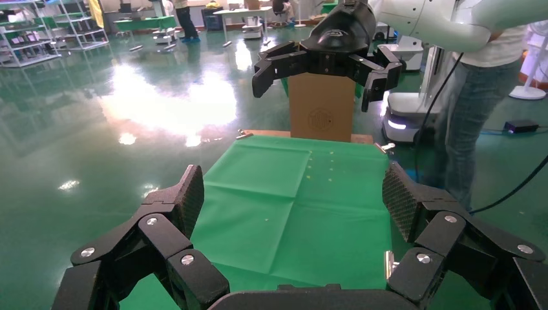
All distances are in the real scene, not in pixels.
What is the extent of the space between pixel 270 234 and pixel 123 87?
11.959 ft

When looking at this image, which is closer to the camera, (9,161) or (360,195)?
(360,195)

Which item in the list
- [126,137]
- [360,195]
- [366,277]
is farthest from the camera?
[126,137]

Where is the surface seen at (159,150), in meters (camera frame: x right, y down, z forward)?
(-0.987, -0.071, 2.402)

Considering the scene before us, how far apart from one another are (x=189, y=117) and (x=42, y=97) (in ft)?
6.499

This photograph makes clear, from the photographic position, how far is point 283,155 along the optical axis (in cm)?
100.4

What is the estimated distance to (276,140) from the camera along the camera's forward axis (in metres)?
1.092

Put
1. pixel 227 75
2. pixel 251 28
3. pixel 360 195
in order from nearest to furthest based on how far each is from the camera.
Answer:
1. pixel 360 195
2. pixel 227 75
3. pixel 251 28

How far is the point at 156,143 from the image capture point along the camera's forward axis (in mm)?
2479

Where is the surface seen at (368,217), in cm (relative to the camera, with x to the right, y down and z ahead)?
(25.4, 16.1, 76.5)

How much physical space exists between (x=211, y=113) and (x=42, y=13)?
421.8 cm

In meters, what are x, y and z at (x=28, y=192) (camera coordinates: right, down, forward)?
(-1.733, 0.242, 1.962)

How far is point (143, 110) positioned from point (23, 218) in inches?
62.32

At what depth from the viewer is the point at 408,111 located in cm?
207.9

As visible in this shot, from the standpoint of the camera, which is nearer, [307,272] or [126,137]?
[307,272]

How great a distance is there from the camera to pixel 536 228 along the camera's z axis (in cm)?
145.7

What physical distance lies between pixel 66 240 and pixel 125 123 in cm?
148.4

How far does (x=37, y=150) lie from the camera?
240.9cm

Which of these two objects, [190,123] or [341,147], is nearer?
[341,147]

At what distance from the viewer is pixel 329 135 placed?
5.627ft

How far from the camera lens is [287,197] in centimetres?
82.7

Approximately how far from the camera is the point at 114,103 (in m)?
3.179

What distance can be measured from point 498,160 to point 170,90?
337.2cm
